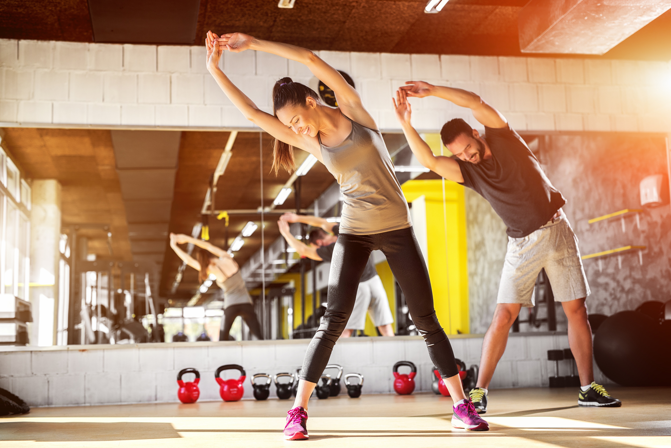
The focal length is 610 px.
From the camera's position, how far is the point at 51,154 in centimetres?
448

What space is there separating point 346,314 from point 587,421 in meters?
1.09

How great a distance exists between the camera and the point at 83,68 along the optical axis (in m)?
4.57

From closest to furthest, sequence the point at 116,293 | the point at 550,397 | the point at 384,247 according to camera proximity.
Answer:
1. the point at 384,247
2. the point at 550,397
3. the point at 116,293

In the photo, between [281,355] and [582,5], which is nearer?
[582,5]

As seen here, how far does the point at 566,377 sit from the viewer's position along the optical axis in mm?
4883

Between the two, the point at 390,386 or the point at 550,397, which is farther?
the point at 390,386

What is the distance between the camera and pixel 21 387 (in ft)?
13.9

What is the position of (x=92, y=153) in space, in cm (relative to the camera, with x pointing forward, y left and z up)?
(457, 181, 53)

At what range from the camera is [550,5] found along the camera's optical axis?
4.10 metres

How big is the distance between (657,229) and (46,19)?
5127 mm

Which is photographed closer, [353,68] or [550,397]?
[550,397]

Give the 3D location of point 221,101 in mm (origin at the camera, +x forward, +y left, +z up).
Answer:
(4746, 880, 946)

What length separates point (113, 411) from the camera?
12.4 feet

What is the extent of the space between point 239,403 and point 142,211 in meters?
1.65

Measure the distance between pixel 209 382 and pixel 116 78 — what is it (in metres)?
2.37

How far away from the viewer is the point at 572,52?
178 inches

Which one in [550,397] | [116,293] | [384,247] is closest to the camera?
[384,247]

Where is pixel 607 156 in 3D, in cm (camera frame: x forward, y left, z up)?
(573, -254, 63)

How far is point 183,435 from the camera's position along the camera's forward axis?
2434 millimetres

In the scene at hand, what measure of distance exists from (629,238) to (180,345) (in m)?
4.06

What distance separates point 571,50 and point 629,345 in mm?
2142

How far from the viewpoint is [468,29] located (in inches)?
189
